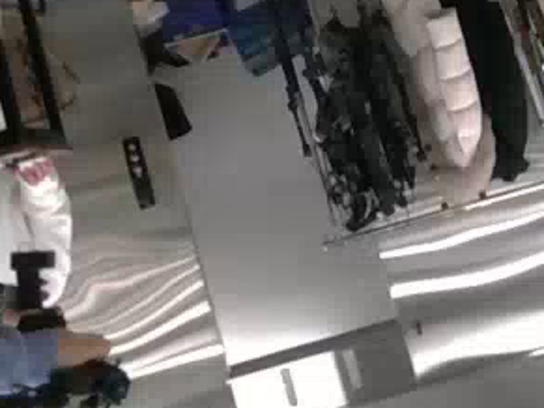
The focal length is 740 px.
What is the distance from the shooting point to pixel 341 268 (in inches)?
203.80

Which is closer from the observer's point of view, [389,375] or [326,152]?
[326,152]

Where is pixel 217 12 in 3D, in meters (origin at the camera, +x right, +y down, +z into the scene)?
(-0.308, -1.088, 4.086)

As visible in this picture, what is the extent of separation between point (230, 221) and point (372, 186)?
213.8 centimetres

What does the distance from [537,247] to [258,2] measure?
198.9cm

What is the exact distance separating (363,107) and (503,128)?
0.620 m

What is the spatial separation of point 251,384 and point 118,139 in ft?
4.634

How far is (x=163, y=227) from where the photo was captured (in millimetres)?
3834

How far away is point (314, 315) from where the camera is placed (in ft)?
17.144

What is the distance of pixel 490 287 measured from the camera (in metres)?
3.736

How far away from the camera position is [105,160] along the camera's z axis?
377.6 centimetres

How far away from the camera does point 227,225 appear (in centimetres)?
517.0

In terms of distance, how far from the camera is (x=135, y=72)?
3.768 meters

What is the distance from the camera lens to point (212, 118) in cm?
506.3

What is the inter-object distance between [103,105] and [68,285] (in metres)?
0.920

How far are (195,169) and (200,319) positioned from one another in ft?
4.917

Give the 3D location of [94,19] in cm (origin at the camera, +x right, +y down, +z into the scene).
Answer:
(-91.4, -94.8, 372.0)

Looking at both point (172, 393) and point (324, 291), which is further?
point (324, 291)

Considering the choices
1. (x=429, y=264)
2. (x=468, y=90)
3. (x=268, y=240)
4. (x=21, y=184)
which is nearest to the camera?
(x=21, y=184)

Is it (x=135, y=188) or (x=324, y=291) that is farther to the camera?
(x=324, y=291)

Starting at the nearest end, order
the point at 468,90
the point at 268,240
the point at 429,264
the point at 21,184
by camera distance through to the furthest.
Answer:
1. the point at 21,184
2. the point at 468,90
3. the point at 429,264
4. the point at 268,240

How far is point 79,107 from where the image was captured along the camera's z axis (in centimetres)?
374.0

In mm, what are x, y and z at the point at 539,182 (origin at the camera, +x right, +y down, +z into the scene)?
(1289, -105, 3515)
